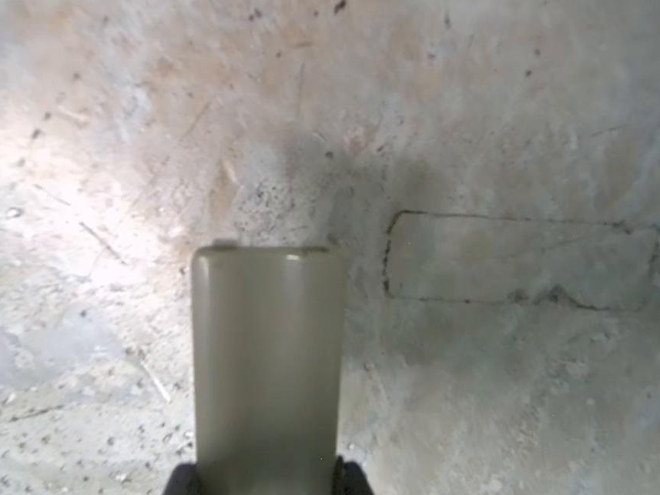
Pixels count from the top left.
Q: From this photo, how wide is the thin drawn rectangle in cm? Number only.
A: 1.7
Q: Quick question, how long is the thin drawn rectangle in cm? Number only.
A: 5.4
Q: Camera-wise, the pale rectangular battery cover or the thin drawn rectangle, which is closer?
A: pale rectangular battery cover
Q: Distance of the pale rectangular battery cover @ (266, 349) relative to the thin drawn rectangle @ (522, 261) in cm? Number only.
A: 6.0
